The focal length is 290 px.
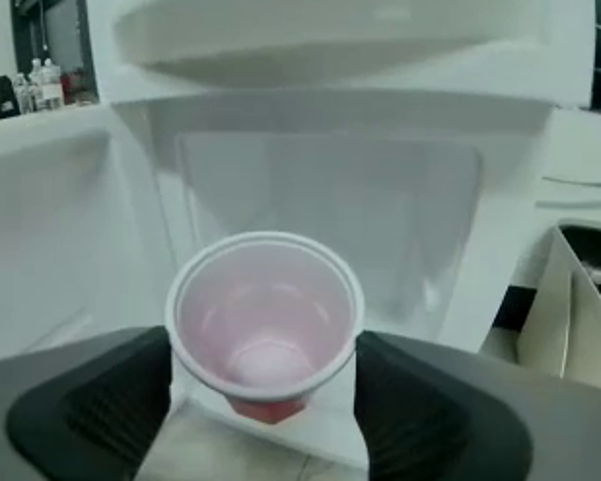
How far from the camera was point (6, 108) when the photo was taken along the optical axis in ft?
3.35

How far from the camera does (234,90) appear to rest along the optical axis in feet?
0.46

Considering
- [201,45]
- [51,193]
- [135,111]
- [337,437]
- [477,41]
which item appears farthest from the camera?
[337,437]

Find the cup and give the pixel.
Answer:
(267, 332)

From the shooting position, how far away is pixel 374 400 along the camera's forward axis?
0.272 feet

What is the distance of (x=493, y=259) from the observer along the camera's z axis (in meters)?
0.17

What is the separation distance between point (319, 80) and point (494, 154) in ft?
0.35

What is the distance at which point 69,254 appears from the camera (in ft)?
0.58

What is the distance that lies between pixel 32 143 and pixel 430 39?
224 millimetres

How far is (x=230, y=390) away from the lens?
0.253 feet

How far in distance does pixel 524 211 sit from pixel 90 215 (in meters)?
0.29

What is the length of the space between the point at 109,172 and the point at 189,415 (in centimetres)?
34.4

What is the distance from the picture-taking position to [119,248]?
0.708 ft

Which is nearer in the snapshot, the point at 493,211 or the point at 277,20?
the point at 277,20

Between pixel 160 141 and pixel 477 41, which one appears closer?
pixel 477 41

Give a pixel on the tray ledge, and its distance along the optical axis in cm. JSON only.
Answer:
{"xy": [310, 14], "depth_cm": 10.1}

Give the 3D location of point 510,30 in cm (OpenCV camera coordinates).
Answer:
(8.8, -8.0, 8.7)

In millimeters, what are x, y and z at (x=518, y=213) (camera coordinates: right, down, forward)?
(129, -12, 155)

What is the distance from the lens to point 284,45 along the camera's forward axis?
0.12 metres
